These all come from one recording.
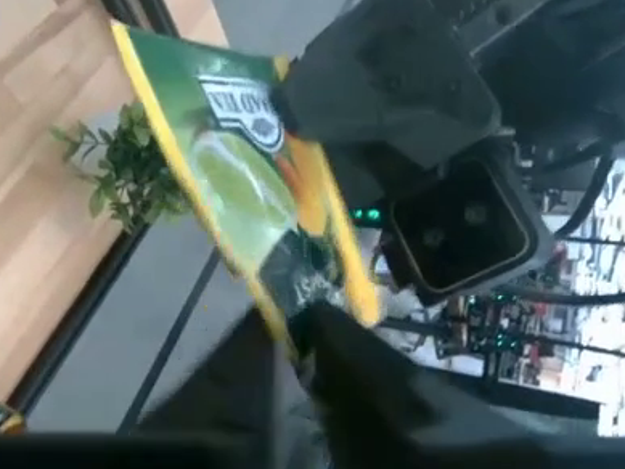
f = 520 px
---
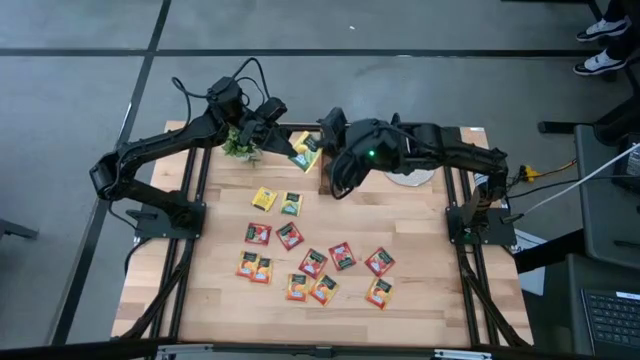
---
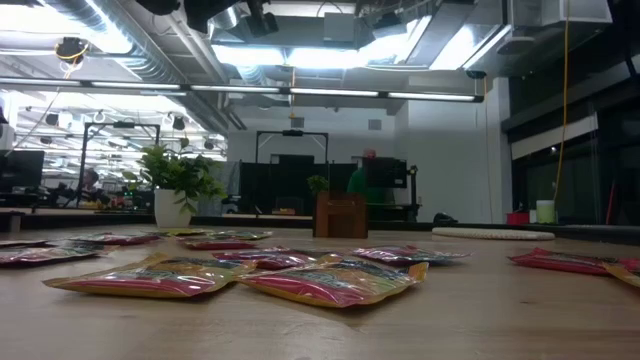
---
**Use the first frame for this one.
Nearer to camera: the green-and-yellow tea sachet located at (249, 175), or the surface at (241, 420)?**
That's the surface at (241, 420).

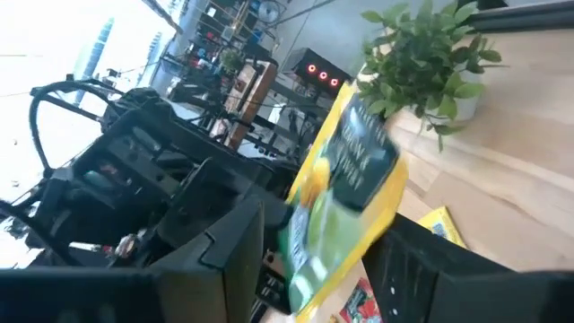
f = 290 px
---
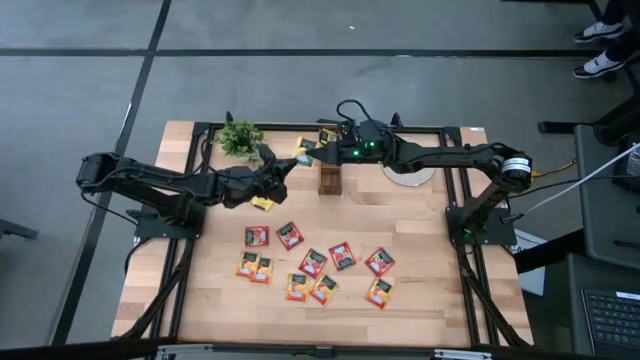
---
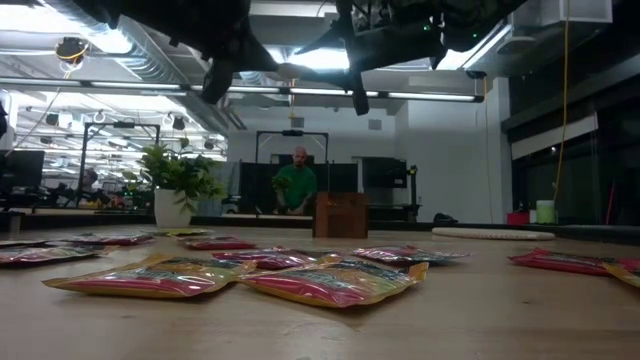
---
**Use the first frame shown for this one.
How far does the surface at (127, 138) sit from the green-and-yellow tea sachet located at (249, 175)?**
They're about 40.6 centimeters apart.

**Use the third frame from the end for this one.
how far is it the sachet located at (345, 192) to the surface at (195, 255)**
Somewhere around 5.2 centimeters.

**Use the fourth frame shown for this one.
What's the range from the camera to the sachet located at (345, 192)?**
9.6 centimeters.

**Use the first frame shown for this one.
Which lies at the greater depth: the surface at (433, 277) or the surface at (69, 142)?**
The surface at (69, 142) lies farther out.

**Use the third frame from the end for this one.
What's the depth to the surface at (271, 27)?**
Its depth is about 411.0 centimeters.

